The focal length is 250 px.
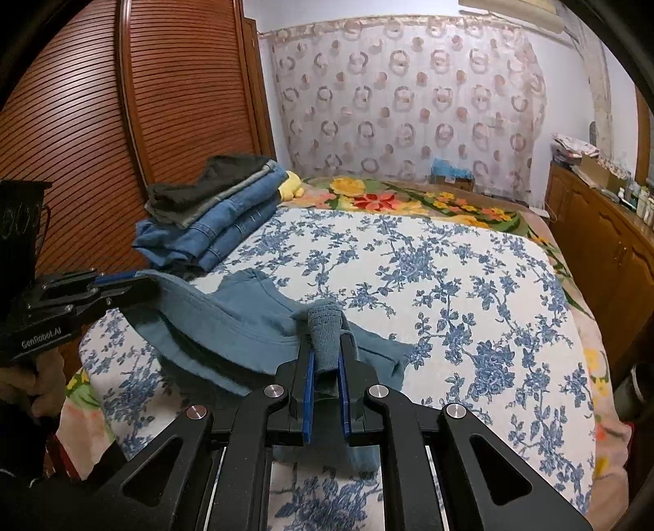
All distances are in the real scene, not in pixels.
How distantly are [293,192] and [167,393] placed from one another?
45.76 inches

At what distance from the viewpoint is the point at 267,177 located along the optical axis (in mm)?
443

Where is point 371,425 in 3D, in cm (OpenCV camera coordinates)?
(1.5, 4.5, 6.8)

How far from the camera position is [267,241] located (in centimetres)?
41.4

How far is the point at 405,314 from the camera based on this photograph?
25.6cm

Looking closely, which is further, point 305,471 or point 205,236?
point 205,236

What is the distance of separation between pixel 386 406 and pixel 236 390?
0.11 meters

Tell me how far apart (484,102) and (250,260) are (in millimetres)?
2004

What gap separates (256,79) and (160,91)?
0.70 metres

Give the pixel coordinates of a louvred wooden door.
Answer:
(122, 102)

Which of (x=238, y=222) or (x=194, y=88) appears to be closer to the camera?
(x=238, y=222)

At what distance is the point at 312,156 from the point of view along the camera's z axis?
82.35 inches

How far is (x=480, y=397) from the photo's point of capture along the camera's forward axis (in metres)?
0.17

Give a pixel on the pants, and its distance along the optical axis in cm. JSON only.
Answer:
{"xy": [229, 322], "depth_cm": 14.5}

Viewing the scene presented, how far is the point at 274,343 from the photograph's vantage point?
5.29 inches

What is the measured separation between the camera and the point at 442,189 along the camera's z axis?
4.055 ft

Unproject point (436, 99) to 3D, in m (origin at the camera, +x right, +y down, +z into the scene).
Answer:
(0.835, -1.331, 1.406)

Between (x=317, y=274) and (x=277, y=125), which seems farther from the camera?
(x=277, y=125)

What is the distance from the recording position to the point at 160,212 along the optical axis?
1.139 feet

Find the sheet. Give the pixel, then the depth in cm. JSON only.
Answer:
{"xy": [450, 286], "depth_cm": 27.8}
